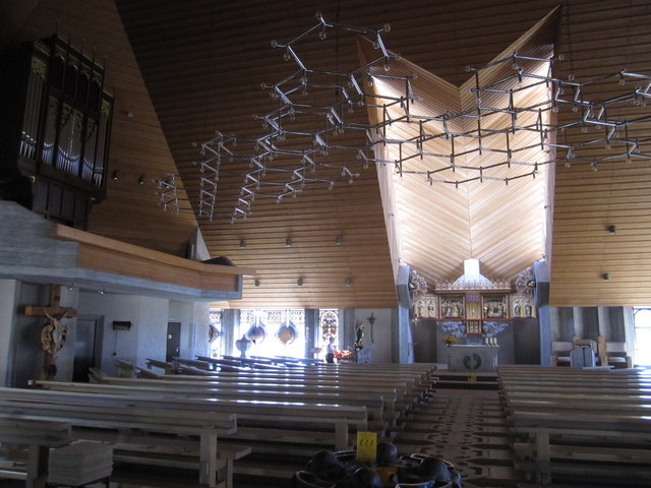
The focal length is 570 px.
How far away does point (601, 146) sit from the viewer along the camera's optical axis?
976 cm

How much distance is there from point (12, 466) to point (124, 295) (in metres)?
8.68

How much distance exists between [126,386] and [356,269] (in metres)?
9.08

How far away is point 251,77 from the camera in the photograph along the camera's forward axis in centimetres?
1038

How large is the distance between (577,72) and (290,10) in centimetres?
479

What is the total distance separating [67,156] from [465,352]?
32.4 feet

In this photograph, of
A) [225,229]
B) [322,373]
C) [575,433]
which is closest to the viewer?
[575,433]

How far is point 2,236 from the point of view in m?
7.65

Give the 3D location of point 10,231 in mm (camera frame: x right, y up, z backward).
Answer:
(-4255, 172, -7652)

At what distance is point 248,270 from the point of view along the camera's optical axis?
37.9 feet

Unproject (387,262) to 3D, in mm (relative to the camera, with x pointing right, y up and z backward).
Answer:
(1462, -447, -13453)

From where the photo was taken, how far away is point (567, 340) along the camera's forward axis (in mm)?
14883

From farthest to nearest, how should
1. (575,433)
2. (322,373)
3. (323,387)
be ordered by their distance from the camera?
(322,373) > (323,387) > (575,433)

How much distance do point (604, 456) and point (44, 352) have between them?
8.40m

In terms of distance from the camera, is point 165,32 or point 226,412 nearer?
point 226,412

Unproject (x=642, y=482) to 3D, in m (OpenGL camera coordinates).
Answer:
(2.25, -1.69, -4.02)

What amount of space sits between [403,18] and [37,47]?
5.73 meters

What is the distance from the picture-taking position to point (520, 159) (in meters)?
13.5

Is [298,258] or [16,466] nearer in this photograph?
[16,466]

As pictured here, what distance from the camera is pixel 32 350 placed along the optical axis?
9289 mm

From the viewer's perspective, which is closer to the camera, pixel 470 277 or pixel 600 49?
pixel 600 49

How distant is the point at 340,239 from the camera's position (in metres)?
12.9

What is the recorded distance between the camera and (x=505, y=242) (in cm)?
1480
